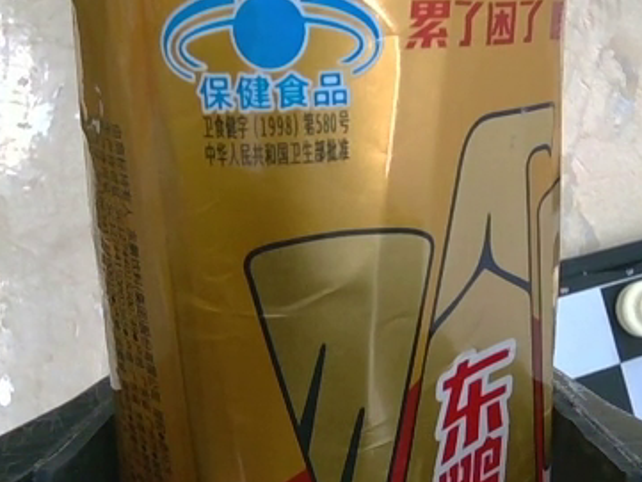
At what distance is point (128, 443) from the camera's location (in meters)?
0.094

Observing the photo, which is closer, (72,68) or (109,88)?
(109,88)

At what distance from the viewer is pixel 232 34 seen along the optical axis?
0.216 feet

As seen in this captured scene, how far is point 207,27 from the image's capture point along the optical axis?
2.59 inches

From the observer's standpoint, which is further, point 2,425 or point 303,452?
point 2,425

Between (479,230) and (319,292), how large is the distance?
21 millimetres

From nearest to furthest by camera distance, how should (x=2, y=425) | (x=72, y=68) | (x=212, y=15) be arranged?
(x=212, y=15)
(x=2, y=425)
(x=72, y=68)

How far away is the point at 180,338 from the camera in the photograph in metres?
0.078

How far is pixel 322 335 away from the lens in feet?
0.245

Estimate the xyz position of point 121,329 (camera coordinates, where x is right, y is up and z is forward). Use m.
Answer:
(-0.025, -0.011, 0.087)

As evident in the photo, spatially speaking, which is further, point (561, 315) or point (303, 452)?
point (561, 315)

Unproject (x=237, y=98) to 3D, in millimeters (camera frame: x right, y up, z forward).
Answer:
(-8, 13, 68)

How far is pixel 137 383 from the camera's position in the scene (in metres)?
0.087

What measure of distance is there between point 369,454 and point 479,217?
3.0cm

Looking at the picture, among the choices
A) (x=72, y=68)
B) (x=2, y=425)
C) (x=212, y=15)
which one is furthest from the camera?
(x=72, y=68)

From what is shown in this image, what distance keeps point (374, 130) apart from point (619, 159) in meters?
0.315

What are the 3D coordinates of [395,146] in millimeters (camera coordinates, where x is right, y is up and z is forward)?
(8, 9, 71)

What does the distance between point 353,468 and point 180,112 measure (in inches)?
1.73

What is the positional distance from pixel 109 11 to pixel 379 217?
0.034 meters

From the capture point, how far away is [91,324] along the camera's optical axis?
279 millimetres

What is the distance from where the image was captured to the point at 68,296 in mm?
279

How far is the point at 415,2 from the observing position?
0.068m

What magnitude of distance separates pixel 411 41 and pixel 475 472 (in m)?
0.055
